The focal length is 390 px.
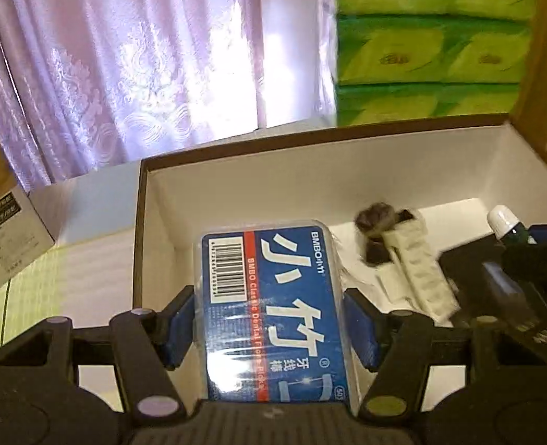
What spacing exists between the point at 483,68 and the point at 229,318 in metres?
0.439

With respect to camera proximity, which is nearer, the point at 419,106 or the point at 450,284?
the point at 450,284

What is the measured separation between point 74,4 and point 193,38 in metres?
0.410

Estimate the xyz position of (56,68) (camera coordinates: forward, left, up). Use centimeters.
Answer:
(102.5, 69.1, 48.1)

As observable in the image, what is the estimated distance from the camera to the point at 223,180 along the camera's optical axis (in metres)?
0.317

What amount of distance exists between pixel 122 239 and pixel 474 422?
386mm

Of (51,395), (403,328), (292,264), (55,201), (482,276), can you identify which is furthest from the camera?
(55,201)

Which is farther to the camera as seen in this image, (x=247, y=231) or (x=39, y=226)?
(x=39, y=226)

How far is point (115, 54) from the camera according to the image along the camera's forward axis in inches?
43.45

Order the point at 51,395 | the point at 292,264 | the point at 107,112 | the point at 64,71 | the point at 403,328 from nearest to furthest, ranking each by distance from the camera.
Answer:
1. the point at 51,395
2. the point at 403,328
3. the point at 292,264
4. the point at 64,71
5. the point at 107,112

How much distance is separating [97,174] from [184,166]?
218 mm

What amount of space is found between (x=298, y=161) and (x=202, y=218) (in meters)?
0.101

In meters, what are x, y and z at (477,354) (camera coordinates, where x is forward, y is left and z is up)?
(0.076, -0.046, -0.030)

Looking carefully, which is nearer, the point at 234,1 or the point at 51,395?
the point at 51,395

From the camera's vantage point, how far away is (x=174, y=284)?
32.8 cm

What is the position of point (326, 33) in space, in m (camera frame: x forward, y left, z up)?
(0.393, -0.059, 0.209)

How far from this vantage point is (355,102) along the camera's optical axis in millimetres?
424

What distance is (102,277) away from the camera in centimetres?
35.5

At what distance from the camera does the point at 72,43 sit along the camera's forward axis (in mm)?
1015

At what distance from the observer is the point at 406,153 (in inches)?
13.04

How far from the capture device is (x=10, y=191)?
0.307m

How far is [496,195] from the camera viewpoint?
0.370m

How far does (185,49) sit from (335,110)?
3.028 feet
